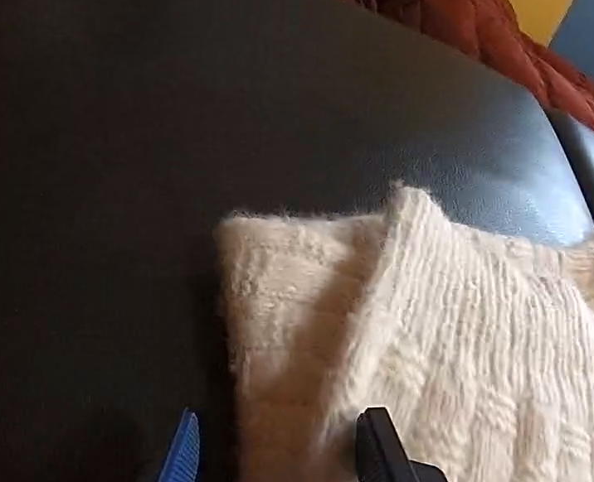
Estimate the camera's range to point [352, 48]. (Unit: inches) Digits only.
13.7
Estimate the camera's range to point [211, 207]. (Unit: inches) Digits only.
8.2
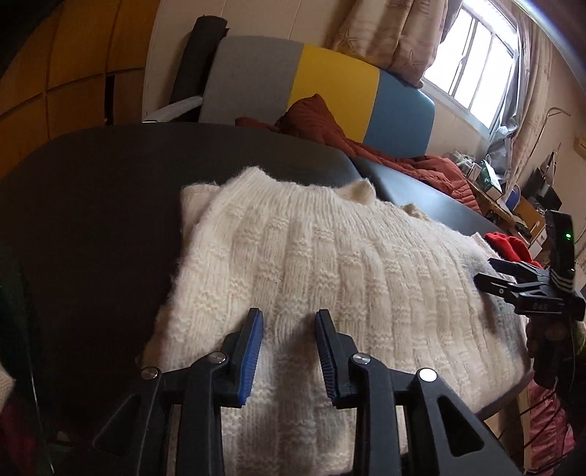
Estimate the camera's range to point [464, 188]. (Unit: inches) Digits only.
26.9
Estimate the camera's range to point [160, 267]. (Unit: inches) Digits only.
6.1
